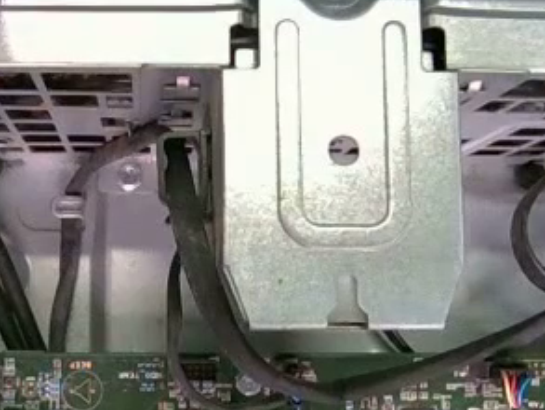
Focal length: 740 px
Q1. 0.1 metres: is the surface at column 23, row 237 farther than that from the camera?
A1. Yes

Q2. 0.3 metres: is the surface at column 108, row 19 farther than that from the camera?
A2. No

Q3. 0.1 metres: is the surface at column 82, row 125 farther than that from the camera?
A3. Yes

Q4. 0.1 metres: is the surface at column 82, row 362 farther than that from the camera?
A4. Yes

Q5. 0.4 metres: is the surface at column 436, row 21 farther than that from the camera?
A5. No

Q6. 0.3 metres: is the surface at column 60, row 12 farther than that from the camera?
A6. No

